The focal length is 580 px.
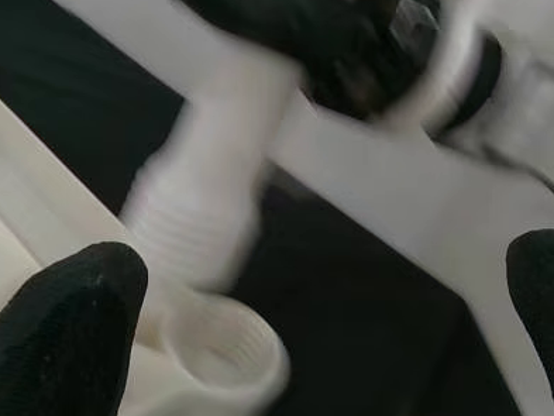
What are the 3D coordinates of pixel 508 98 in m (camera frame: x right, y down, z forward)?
(0.096, -0.045, 0.235)

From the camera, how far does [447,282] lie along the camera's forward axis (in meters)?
0.465

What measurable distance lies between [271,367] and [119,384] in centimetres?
18.4

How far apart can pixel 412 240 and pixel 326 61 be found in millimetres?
301

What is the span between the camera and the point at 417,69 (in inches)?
7.79

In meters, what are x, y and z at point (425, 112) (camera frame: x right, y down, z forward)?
(0.054, -0.035, 0.208)

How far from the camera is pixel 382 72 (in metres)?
0.200

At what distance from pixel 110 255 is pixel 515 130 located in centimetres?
20.0

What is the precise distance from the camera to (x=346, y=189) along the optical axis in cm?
49.1

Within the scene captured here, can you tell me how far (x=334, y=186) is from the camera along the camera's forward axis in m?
0.497

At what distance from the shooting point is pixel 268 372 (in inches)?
10.38

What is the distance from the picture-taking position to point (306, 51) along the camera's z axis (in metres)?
0.189

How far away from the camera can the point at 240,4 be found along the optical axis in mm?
172

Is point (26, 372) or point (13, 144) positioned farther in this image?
point (13, 144)

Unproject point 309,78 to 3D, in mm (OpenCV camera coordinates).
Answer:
(12, -46, 204)

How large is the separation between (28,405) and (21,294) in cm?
1.7

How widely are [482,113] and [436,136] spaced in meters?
0.022

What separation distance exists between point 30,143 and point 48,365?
29.4 centimetres

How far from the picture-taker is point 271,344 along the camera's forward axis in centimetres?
26.7
